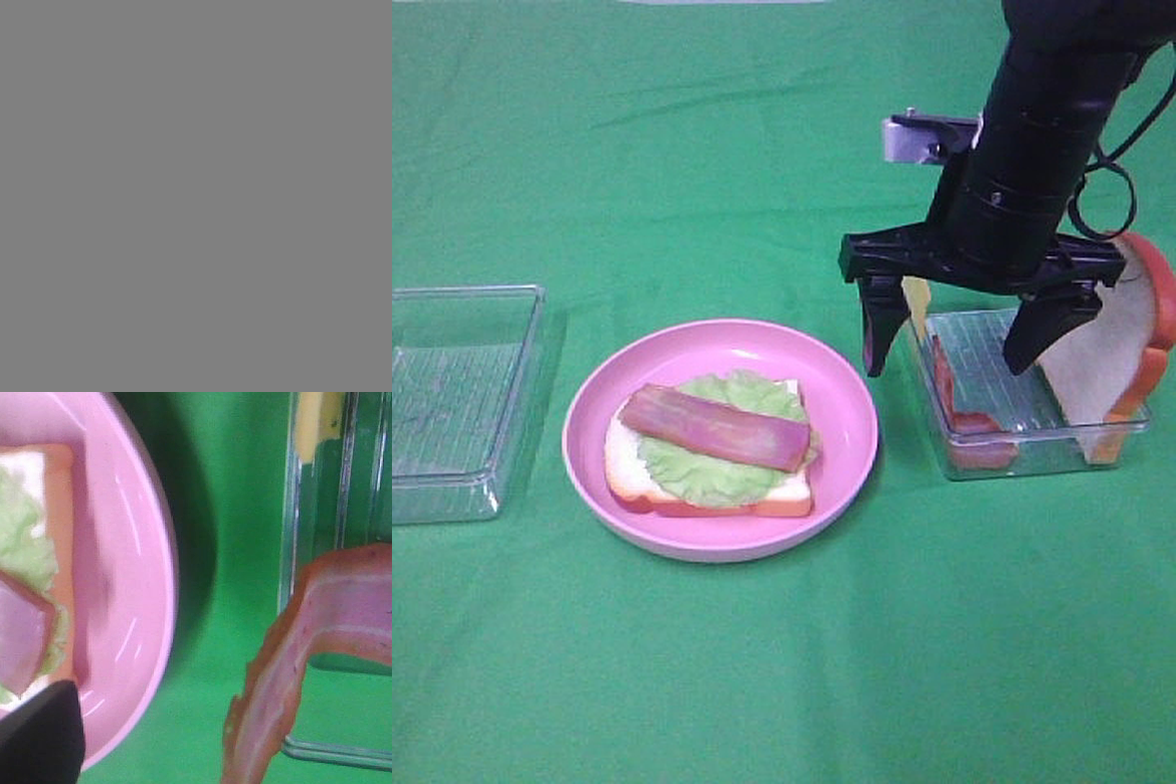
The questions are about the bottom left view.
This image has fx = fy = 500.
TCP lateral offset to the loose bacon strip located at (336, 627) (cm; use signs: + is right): 3.3
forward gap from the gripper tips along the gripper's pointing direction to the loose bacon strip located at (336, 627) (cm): 7.4
